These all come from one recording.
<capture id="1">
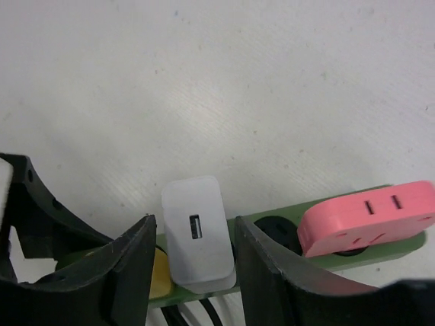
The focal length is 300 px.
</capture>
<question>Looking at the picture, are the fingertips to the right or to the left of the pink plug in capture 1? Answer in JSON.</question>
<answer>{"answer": "left"}</answer>
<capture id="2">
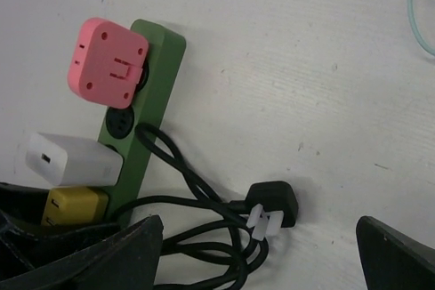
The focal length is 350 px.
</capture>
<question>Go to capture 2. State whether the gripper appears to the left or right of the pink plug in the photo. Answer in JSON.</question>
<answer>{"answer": "right"}</answer>
